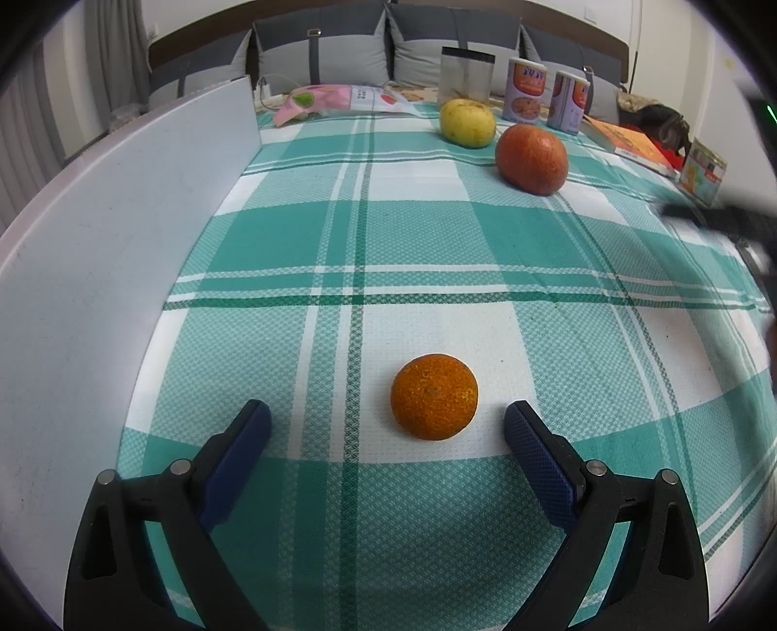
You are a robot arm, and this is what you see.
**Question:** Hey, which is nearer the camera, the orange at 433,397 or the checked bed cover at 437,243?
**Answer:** the orange

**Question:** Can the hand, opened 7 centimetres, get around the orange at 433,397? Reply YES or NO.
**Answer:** YES

